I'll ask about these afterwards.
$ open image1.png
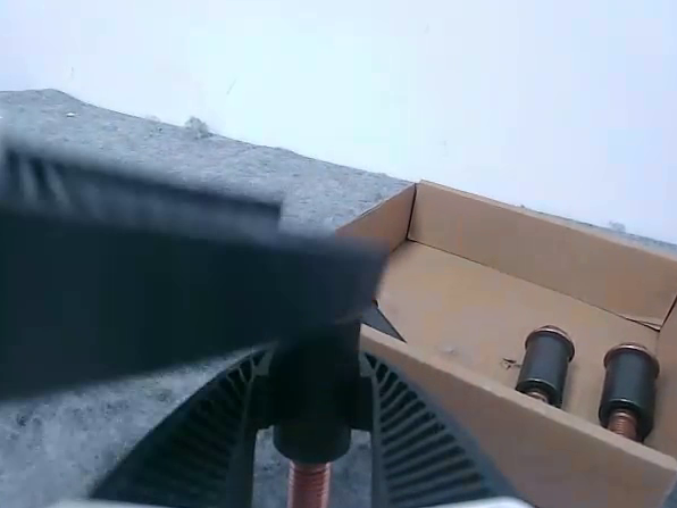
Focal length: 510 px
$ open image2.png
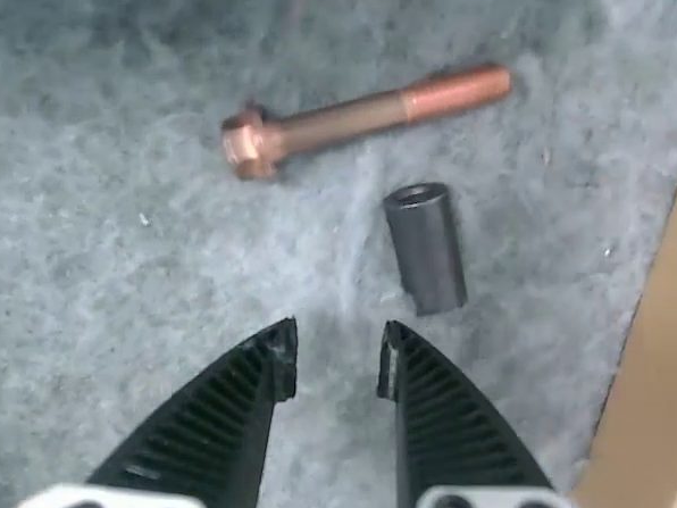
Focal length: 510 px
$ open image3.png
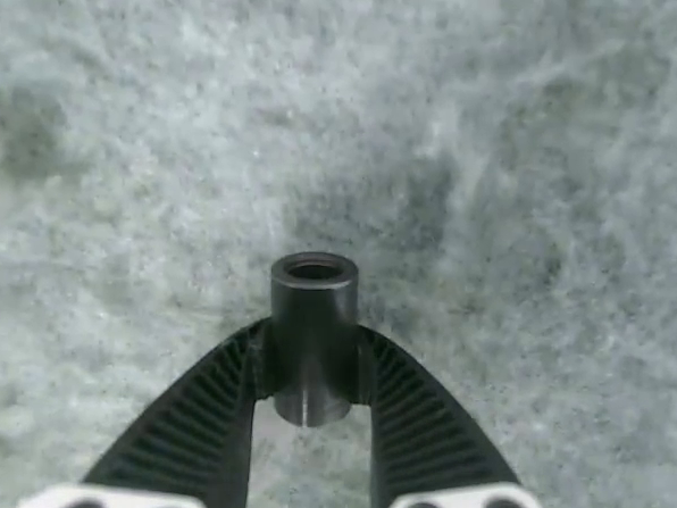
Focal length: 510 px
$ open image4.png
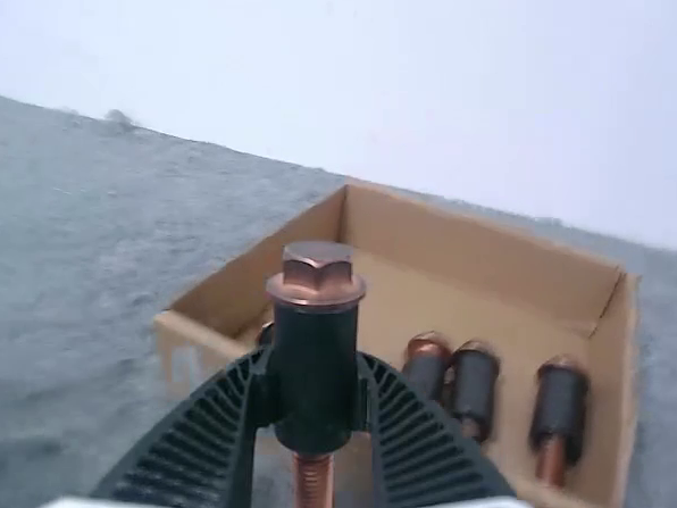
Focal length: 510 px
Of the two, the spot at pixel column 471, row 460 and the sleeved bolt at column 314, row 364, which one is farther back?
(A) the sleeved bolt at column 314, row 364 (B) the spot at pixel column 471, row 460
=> (A)
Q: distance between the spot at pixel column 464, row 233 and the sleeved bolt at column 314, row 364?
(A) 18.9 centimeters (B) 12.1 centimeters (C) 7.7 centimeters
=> (A)
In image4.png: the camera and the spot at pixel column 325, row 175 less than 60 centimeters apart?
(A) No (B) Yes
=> (B)
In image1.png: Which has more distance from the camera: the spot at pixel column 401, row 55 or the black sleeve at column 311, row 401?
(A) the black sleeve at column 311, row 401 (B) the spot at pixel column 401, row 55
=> (B)
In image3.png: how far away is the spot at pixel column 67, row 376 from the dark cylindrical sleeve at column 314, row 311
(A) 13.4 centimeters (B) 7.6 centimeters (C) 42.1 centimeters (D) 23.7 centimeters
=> (B)
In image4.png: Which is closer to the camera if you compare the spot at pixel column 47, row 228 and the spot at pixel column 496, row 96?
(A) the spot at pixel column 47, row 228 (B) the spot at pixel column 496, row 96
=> (A)
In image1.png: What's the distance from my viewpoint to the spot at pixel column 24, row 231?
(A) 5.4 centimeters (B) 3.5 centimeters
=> (A)
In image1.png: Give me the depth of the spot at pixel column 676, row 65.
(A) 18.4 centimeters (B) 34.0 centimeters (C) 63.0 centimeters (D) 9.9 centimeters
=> (B)
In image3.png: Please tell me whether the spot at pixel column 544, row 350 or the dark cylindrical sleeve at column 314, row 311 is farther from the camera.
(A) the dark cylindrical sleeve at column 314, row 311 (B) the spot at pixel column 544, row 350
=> (B)
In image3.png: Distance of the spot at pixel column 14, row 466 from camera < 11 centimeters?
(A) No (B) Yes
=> (A)
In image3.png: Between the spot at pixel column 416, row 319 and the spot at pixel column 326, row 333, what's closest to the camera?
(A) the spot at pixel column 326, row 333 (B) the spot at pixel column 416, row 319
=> (A)
